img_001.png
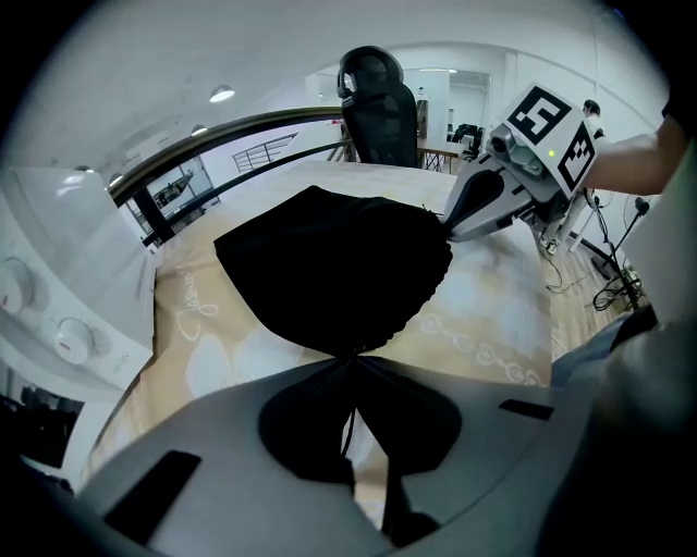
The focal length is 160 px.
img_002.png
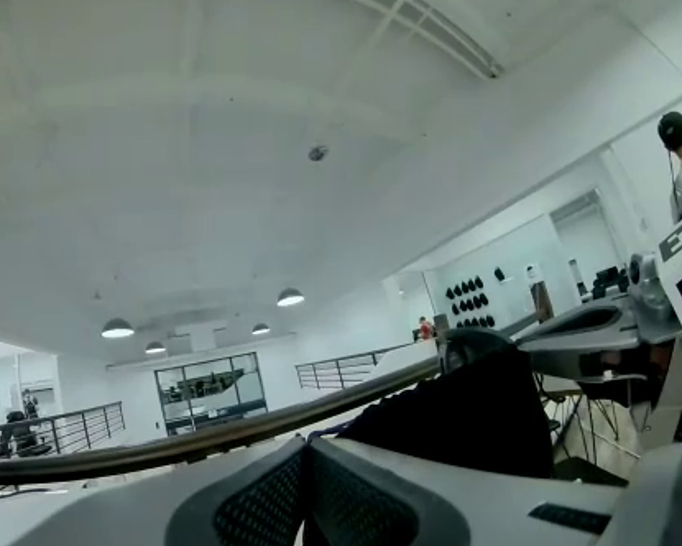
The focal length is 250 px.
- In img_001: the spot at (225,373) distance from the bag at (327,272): 13.1 cm
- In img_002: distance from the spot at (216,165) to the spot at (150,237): 146.0 cm
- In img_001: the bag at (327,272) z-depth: 15.9 cm
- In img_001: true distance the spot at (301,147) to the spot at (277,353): 302.2 cm
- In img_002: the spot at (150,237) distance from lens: 289.2 cm
